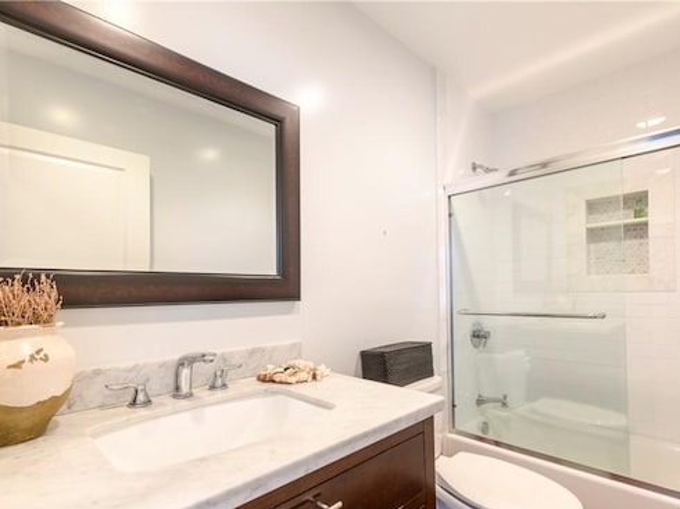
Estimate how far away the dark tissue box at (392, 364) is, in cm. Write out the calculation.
Opposite edges: (360, 368), (433, 362)
Physical size ~ 29.4 cm
Apparent size = sqrt((433 - 360)**2 + (368 - 362)**2) = 73 px
Focal length ~ 380 px
Distance = focal length * physical size / apparent size = 380 * 29.4 / 73 = 153.0 cm
